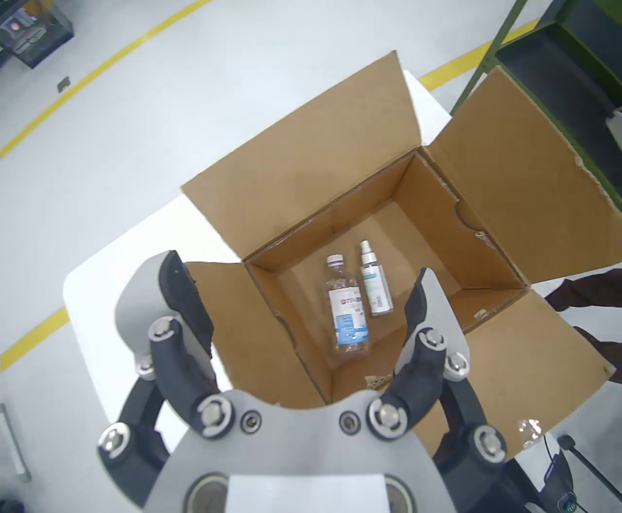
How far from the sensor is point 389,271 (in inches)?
17.75

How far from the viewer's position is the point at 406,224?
1.513 feet

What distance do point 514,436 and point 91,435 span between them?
1.741m

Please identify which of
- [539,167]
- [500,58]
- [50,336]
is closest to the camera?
[539,167]

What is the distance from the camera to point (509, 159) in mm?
233

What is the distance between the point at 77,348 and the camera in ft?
3.851

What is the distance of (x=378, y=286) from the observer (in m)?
0.419

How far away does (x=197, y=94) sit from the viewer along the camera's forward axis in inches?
52.43

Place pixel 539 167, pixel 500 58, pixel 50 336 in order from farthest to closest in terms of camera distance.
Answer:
pixel 50 336, pixel 500 58, pixel 539 167

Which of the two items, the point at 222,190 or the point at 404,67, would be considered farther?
the point at 404,67

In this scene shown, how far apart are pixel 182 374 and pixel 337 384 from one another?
1.073ft

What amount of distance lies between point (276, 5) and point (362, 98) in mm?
1824

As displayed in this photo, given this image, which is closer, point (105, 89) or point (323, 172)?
point (323, 172)

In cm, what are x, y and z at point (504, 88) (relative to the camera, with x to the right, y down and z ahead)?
(19.6, -16.6, 20.5)

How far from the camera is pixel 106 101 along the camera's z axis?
4.636 ft

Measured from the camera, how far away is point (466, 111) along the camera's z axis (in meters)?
0.250

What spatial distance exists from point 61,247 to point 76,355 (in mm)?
633

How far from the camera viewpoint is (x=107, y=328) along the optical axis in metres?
0.511

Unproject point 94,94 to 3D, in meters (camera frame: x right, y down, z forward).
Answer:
(-1.416, -1.116, 1.440)

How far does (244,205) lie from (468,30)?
187.3cm

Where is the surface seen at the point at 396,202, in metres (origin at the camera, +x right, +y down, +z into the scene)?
(0.192, -0.115, 0.469)

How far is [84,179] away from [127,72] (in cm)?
79.2

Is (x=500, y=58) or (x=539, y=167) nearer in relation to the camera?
(x=539, y=167)
